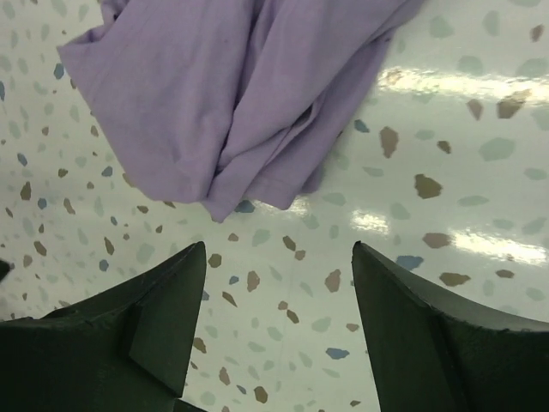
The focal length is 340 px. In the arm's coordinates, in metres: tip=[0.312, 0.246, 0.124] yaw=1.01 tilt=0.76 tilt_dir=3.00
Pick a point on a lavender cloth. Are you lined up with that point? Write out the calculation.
Lavender cloth: pixel (221, 102)
Going straight down, the gripper lands at: (335, 207)
Error right in the image ~ -0.069 m
Error up in the image ~ 0.075 m
Image right, in the arm's axes = (cos(yaw), sin(yaw)) = (cos(1.01), sin(1.01)) = (0.532, 0.847)
Image up, in the arm's axes = (-sin(yaw), cos(yaw)) = (-0.847, 0.532)
Move = error right * image right + error up * image up = -0.069 * (0.532, 0.847) + 0.075 * (-0.847, 0.532) = (-0.100, -0.019) m
New position = tip + move = (0.312, 0.246) + (-0.100, -0.019) = (0.212, 0.227) m
Length of the move = sqrt((-0.100)**2 + (-0.019)**2) = 0.102 m
Lined up (within 0.02 m)? 0.102 >= 0.02, so no
